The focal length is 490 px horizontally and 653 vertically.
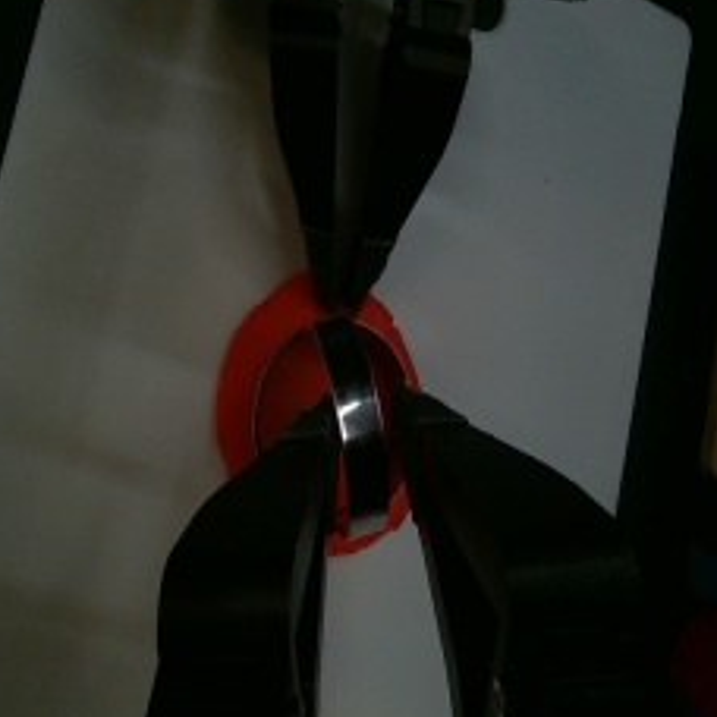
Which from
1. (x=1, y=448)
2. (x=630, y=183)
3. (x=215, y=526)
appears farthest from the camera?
(x=630, y=183)

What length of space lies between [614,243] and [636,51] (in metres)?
0.08

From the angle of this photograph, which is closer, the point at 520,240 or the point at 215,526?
the point at 215,526

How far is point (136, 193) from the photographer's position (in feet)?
0.66

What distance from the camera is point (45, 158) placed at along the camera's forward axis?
192 mm

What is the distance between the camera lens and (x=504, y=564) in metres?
0.07

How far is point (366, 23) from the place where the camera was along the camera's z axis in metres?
0.23

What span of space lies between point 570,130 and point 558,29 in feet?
0.13

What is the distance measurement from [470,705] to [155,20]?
8.76 inches

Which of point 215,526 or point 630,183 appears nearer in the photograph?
point 215,526

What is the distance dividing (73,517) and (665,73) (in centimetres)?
32.7

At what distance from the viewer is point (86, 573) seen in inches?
7.33

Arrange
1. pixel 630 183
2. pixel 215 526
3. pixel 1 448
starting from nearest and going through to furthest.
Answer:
pixel 215 526 → pixel 1 448 → pixel 630 183

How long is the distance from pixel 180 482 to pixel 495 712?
150 millimetres

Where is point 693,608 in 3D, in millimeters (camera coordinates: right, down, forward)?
(165, 93, 248)

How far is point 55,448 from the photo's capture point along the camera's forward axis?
7.35 inches

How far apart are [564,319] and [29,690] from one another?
0.26 m

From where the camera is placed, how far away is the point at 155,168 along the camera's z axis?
202 mm

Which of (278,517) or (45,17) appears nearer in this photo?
(278,517)

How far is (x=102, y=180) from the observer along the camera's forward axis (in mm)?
197

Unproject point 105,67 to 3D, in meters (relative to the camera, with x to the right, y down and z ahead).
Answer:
(-0.106, -0.091, 0.200)

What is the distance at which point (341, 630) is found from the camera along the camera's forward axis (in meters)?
0.21

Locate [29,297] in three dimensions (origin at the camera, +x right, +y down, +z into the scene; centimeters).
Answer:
(-13.0, -1.8, 18.8)
